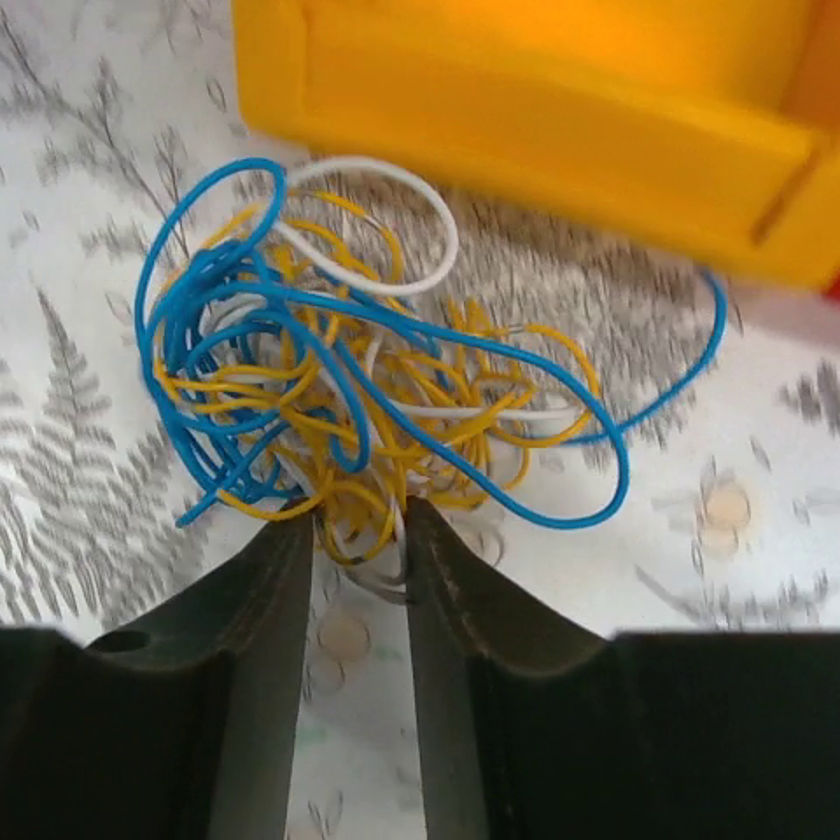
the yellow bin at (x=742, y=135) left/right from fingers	6.6 cm to the right.
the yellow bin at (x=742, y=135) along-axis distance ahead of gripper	3.2 cm.
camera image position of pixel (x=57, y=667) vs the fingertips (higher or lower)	Lower.
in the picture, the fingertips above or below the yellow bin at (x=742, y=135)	Below.
